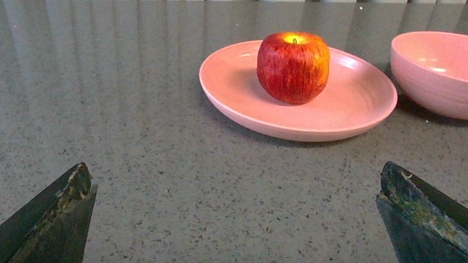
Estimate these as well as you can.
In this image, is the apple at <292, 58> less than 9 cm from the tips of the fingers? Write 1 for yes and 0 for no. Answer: 0
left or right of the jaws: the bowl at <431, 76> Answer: Right, that's it.
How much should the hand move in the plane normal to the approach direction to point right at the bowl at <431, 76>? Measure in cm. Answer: The sideways and vertical offset from the gripper's axis to the bowl at <431, 76> is 19.7 cm to the right and 6.9 cm down.
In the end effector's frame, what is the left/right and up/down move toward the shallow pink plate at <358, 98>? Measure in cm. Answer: It's 15.5 cm to the right and 11.1 cm down.
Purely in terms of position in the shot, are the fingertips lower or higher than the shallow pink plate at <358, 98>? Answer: In the shot, the fingertips appear lower than the shallow pink plate at <358, 98>.
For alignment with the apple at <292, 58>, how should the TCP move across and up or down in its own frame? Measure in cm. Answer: To center the apple at <292, 58> on the tool axis, the gripper moves 7.6 cm to the right and 6.0 cm down.
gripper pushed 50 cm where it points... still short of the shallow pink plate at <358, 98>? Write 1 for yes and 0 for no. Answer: 0
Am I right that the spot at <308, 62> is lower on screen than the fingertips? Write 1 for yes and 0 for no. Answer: 0.
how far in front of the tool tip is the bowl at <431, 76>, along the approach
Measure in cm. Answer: About 19.2 cm along the axis.
